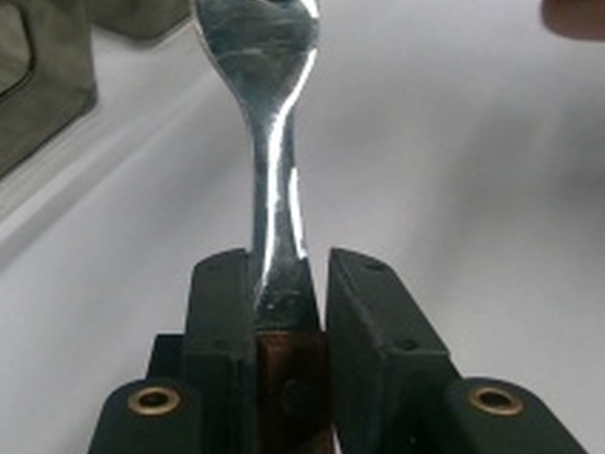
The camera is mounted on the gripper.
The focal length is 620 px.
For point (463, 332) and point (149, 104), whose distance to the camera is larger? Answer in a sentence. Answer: Point (149, 104) is farther.
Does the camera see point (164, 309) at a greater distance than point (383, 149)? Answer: No
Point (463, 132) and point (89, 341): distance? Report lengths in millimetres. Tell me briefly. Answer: Close to 175 millimeters.
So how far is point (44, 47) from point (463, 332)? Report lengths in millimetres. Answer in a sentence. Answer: My estimate is 171 millimeters.
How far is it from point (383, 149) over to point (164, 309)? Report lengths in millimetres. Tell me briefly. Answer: Roughly 115 millimeters in a straight line.
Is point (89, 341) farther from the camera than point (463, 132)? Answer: No
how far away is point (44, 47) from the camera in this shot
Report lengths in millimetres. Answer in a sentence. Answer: It's roughly 212 millimeters from the lens.
